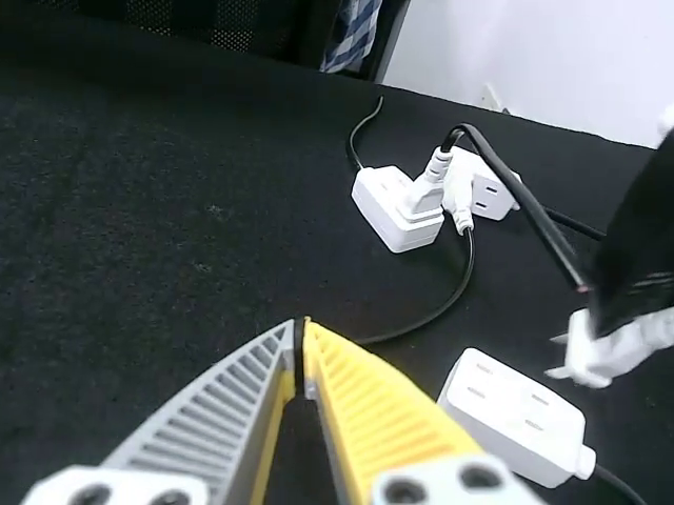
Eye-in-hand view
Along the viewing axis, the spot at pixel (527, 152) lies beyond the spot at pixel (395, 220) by 13 cm.
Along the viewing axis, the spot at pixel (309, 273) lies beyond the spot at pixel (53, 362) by 6 cm.
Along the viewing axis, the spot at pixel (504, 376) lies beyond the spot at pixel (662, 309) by 5 cm.
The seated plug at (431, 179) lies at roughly 23 cm from the camera.
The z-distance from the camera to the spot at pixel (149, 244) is 21 cm.
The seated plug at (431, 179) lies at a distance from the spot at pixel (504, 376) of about 9 cm.
